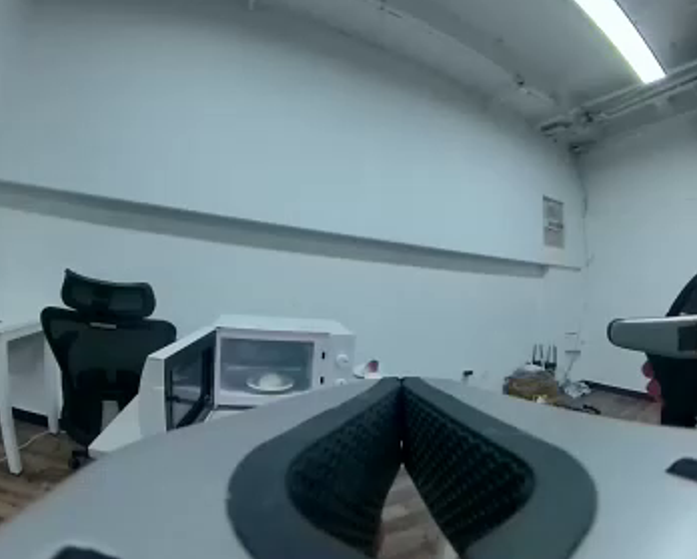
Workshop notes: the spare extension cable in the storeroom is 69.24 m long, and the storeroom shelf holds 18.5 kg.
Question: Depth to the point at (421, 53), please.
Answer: 2.07 m

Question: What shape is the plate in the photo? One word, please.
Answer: Round

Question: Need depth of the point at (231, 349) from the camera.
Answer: 1.14 m

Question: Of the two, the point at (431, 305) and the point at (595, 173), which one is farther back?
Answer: the point at (595, 173)

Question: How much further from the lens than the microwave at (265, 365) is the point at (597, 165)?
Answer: 1.59 m

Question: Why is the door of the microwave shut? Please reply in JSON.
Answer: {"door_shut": false, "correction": "The microwave's door is not shut; it is swung open."}

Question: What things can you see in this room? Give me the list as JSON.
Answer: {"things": ["microwave", "plate", "office chair", "white table", "gripper fingers", "ceiling light", "white walls", "paper notice on the wall", "wooden-look floor"]}

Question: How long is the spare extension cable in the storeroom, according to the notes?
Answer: The spare extension cable is 69.24 m long.

